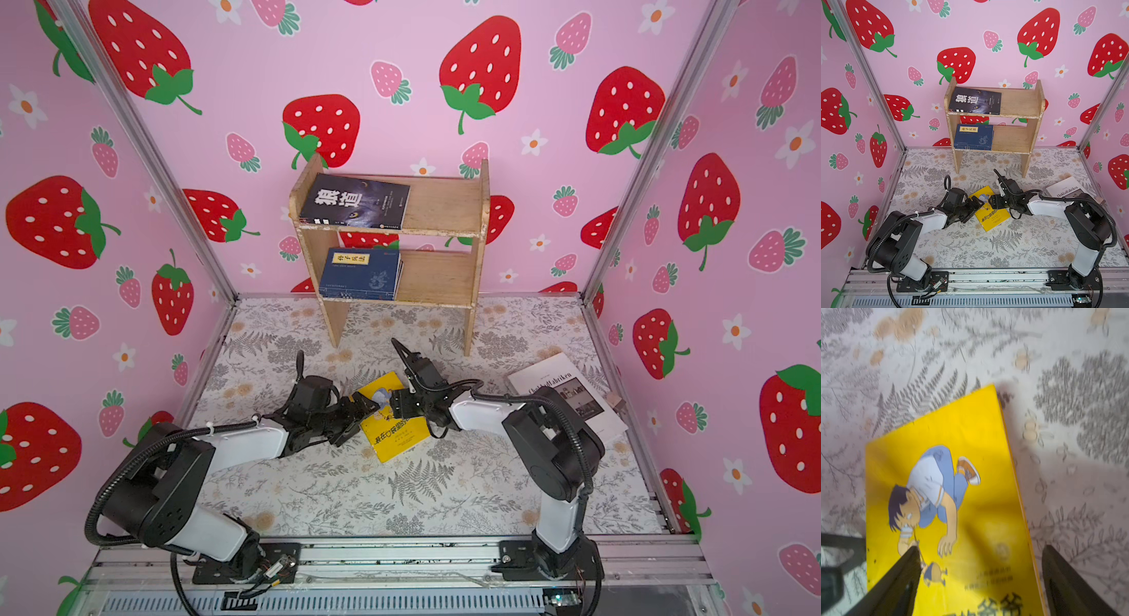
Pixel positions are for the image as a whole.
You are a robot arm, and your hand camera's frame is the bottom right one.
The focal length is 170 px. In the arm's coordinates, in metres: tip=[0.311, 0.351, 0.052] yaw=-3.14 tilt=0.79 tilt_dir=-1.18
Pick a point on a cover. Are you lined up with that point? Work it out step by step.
Cover: at (950, 436)
Where the gripper would land if it went straight down: (990, 548)
Offset right in the picture ~ -0.029 m
Offset up in the picture ~ 0.074 m
Picture right, in the arm's axes = (cos(yaw), sin(yaw)) = (cos(-3.14), sin(-3.14)) = (-1.000, -0.002)
Picture up, in the arm's axes = (-sin(yaw), cos(yaw)) = (0.002, -1.000)
Move = offset right * picture right + offset up * picture up = -0.029 * (-1.000, -0.002) + 0.074 * (0.002, -1.000) = (0.029, -0.074) m
Target = tip + move = (0.311, 0.351) + (0.029, -0.074) = (0.340, 0.277) m
Length of the move = sqrt(0.029**2 + (-0.074)**2) = 0.079 m
Lined up (within 0.02 m)? 0.079 >= 0.02, so no
